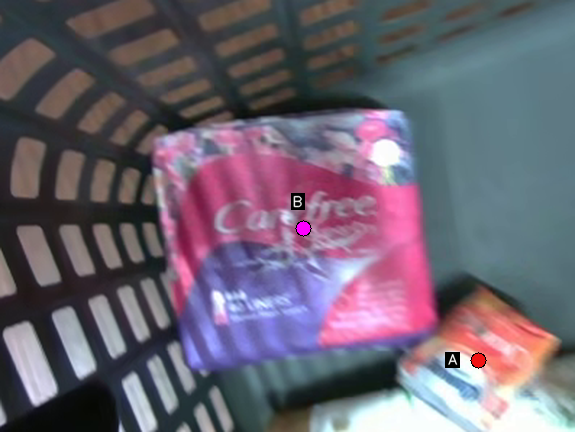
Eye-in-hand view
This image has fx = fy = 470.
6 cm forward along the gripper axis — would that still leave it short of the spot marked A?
Yes
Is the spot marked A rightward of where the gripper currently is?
Yes
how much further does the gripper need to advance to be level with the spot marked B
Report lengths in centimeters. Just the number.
13.7
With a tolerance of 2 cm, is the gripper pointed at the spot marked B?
No
